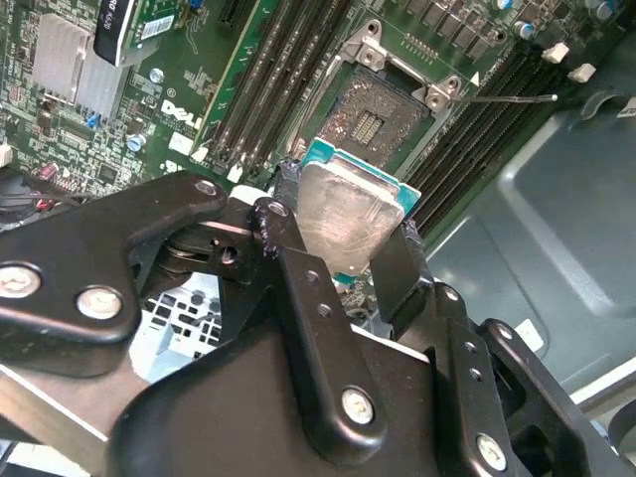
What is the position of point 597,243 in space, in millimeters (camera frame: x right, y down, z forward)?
(128, 3, 178)

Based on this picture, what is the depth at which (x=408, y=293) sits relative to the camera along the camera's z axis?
4.92 inches

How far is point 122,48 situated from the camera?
0.505ft

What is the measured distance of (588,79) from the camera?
0.22 metres

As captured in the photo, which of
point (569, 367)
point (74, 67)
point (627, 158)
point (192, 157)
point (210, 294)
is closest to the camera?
point (569, 367)

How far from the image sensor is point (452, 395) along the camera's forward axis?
0.251 feet

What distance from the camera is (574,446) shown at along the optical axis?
8.3 centimetres

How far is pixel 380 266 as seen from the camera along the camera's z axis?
0.15 meters

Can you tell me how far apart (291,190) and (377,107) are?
12.6 cm

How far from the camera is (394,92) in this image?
226mm

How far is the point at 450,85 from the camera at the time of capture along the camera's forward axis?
22.5 cm

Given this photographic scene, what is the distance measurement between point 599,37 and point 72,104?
29.9cm

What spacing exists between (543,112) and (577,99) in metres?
0.02

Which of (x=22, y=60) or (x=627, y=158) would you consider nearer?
(x=627, y=158)

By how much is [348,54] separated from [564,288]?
0.529 feet

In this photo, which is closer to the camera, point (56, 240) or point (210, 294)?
point (56, 240)

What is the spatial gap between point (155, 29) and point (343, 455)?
7.10 inches

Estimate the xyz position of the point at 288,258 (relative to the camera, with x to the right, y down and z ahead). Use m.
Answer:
(-0.006, 0.005, 0.089)

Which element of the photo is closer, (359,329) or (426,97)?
(359,329)

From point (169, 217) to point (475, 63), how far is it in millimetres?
201

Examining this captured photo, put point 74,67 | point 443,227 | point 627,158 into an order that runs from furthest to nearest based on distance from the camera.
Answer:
point 443,227, point 74,67, point 627,158

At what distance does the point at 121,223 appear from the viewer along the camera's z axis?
7.7cm

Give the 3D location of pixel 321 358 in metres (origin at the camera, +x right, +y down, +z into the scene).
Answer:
(0.001, 0.020, 0.066)
